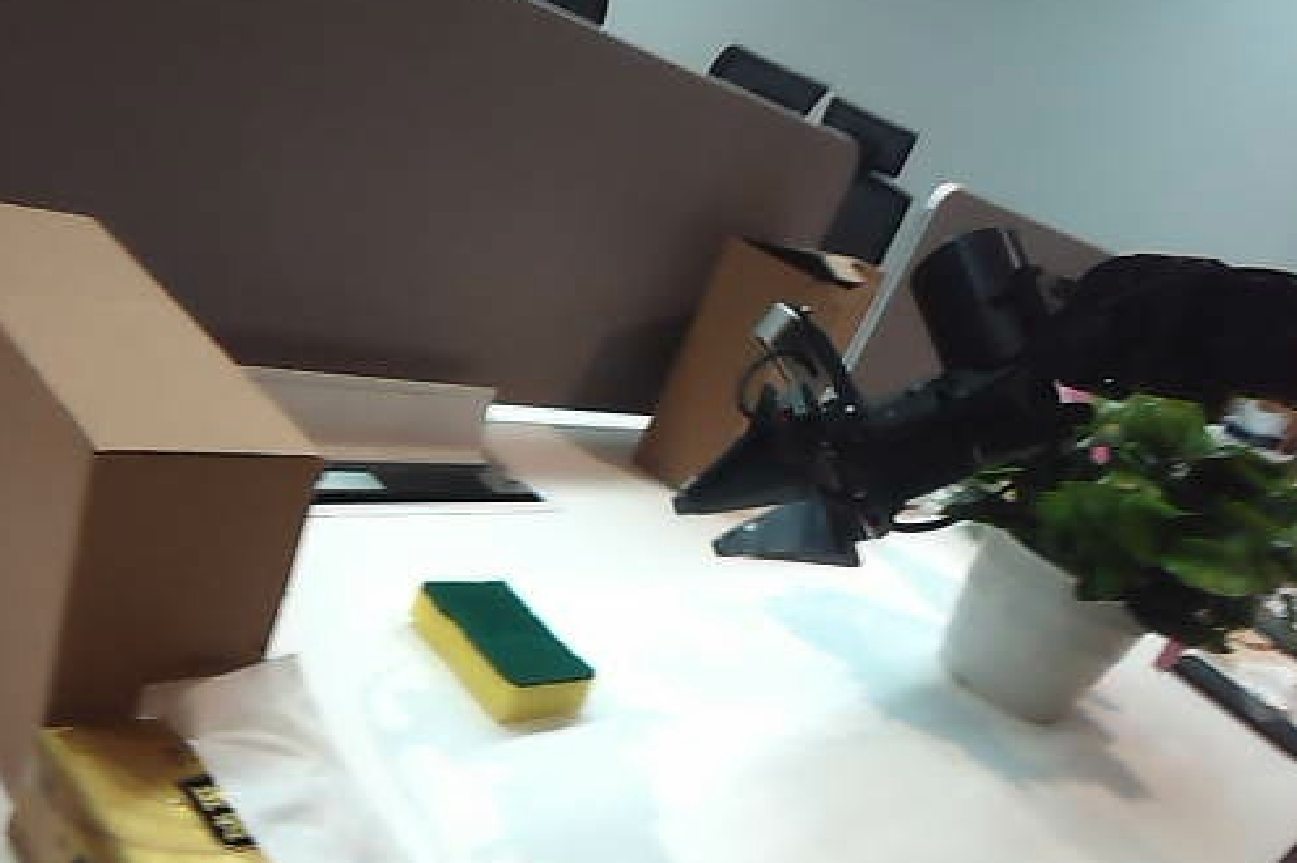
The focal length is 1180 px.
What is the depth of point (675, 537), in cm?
104.1
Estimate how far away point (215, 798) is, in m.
0.437
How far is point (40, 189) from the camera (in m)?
0.710
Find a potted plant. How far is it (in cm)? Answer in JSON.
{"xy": [1154, 524], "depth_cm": 87.3}
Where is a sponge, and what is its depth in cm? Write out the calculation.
Pixel: (479, 626)
Edge pixels: (431, 581), (564, 714)
Span in pixels = √((564 − 431)² + (714 − 581)²) = 188 px
Physical span ≈ 11.6 cm
Distance from the camera = focal length × physical span / span in pixels = 1180 × 11.6 / 188 = 72.8 cm
